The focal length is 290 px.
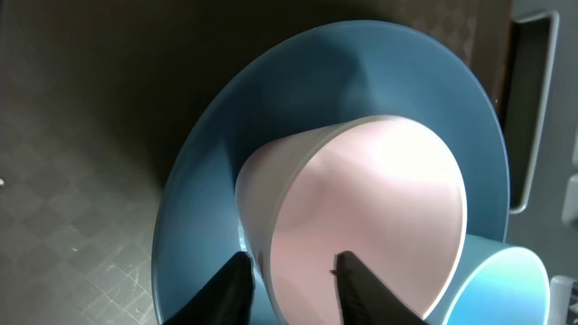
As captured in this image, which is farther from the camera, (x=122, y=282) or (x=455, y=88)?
(x=455, y=88)

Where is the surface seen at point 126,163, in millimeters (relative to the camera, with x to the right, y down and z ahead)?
(-77, 0, 137)

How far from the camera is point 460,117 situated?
17.6cm

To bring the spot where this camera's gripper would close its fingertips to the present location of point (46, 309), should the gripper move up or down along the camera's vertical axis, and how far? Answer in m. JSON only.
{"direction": "down", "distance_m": 0.032}

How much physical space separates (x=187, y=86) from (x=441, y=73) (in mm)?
134

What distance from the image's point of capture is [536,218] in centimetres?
20.9

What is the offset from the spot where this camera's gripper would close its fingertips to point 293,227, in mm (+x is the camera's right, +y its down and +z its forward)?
(3, 1, 63)

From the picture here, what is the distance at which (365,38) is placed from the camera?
136 mm

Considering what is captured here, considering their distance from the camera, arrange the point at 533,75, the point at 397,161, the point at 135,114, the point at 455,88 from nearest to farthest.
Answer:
the point at 397,161 → the point at 135,114 → the point at 455,88 → the point at 533,75

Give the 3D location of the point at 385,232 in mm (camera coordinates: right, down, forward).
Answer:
(41, 30, 126)

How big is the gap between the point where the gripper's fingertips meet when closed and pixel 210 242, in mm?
56

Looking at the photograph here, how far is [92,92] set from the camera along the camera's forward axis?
0.129 meters

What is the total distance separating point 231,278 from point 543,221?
23.3cm

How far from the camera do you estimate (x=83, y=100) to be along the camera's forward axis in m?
0.127

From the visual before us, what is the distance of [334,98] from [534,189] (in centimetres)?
17.0

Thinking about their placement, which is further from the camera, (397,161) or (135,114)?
(135,114)

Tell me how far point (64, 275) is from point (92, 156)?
5.6 cm

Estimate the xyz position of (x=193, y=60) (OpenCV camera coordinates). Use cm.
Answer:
(-4.8, -5.0, 14.4)

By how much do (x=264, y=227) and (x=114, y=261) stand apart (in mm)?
99

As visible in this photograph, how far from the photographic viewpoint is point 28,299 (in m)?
0.127

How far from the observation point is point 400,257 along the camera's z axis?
11.8 centimetres

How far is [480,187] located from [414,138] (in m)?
0.121

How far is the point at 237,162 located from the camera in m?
0.144

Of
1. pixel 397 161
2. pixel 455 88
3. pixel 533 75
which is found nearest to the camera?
pixel 397 161

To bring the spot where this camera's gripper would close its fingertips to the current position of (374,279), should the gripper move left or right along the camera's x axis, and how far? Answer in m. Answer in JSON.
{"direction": "right", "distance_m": 0.022}

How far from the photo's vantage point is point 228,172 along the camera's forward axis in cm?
14.0

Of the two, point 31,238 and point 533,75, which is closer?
point 31,238
